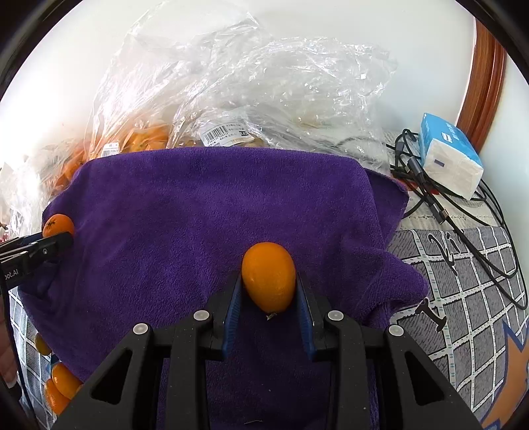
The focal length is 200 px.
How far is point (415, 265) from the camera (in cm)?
12.7
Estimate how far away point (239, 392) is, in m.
0.085
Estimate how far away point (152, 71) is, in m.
0.183
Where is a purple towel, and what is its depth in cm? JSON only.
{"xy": [164, 223], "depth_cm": 16.0}
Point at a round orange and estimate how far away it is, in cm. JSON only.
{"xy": [268, 271], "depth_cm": 10.5}
